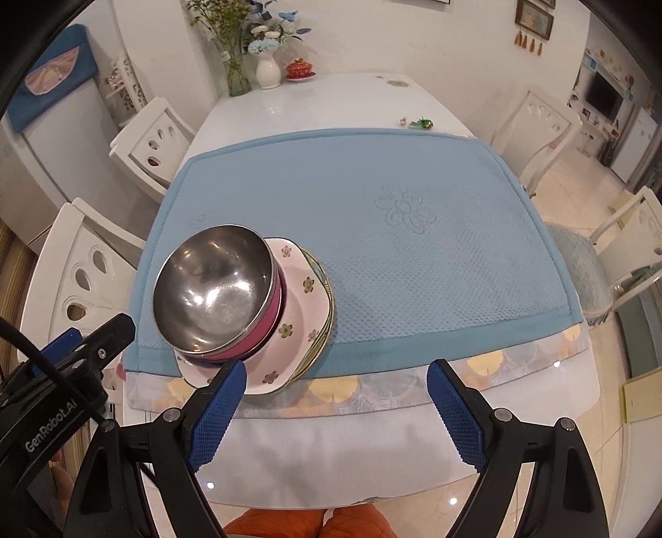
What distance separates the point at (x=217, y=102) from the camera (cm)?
65.4
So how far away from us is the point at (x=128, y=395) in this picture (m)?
0.247
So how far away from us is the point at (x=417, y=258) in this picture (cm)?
31.3
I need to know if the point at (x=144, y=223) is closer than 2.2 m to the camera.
Yes.
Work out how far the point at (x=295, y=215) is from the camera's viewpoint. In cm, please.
35.3
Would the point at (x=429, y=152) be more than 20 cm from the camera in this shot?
Yes.
